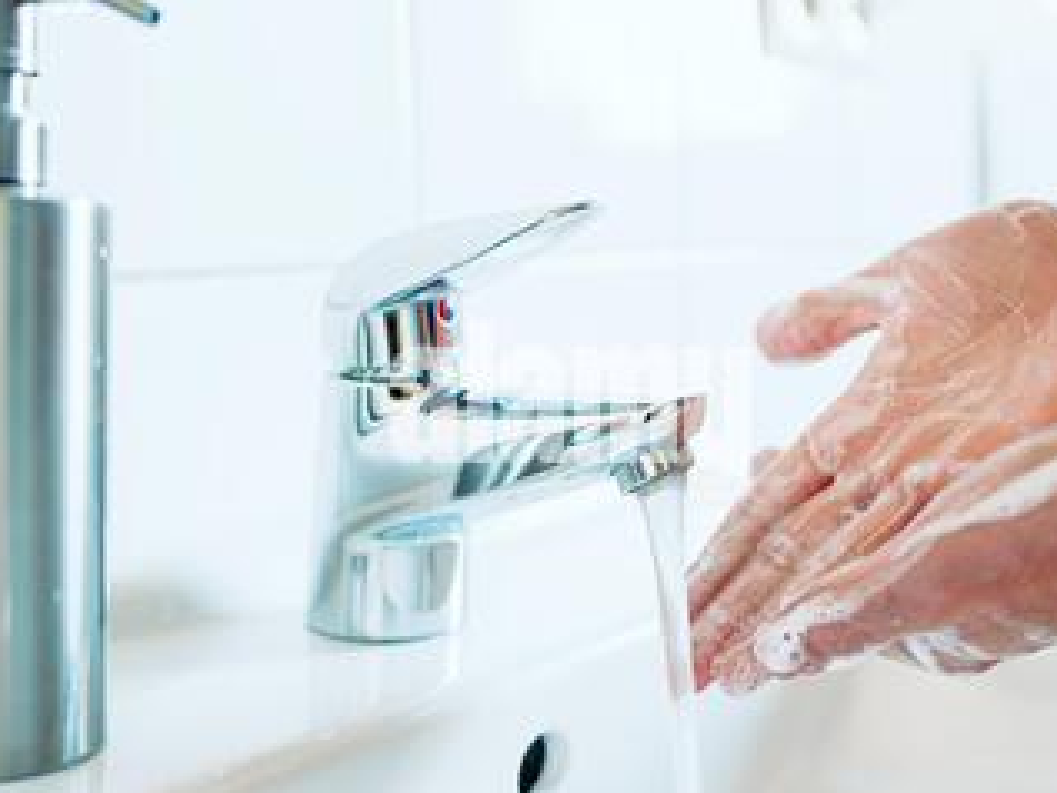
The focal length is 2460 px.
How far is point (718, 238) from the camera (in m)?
1.055
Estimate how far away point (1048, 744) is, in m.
0.879
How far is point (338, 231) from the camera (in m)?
0.818
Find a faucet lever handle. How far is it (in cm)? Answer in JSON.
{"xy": [448, 258], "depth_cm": 65.6}
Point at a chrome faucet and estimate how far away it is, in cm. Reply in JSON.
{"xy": [448, 431], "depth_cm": 70.4}
